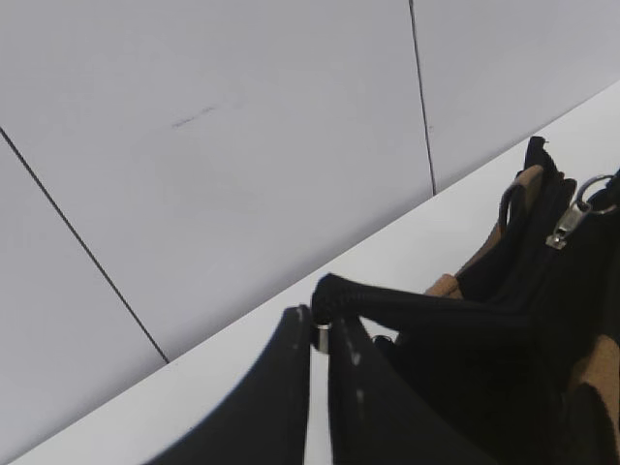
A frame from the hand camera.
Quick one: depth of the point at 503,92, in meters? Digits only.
0.63
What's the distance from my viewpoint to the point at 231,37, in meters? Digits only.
0.42
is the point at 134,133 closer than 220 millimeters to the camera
No
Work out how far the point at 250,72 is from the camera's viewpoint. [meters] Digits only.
0.44
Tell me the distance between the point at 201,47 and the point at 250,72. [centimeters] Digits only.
5
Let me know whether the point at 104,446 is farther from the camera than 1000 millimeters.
No
